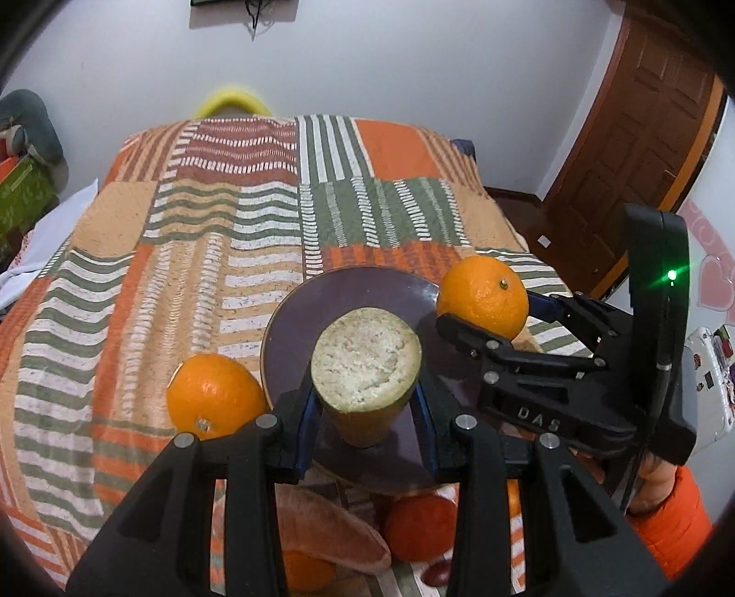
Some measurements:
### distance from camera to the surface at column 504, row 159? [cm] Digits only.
149.1

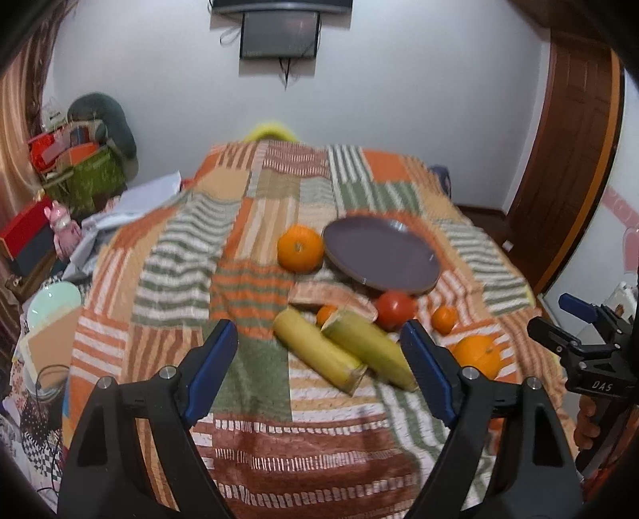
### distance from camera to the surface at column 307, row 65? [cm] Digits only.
101.6

